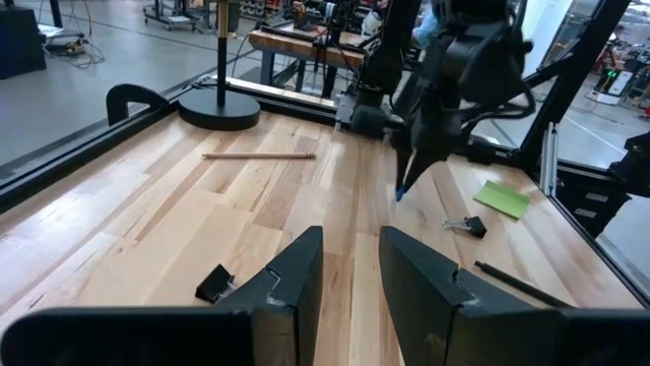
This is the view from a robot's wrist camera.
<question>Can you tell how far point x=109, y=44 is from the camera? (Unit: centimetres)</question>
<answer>392.1</answer>
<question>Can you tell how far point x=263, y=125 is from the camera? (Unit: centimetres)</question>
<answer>65.3</answer>
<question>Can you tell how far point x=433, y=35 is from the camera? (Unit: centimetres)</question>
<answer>38.8</answer>
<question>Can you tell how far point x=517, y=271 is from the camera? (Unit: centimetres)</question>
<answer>41.2</answer>
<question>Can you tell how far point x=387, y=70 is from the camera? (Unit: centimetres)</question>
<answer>66.6</answer>
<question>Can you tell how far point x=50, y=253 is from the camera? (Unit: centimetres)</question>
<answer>30.2</answer>
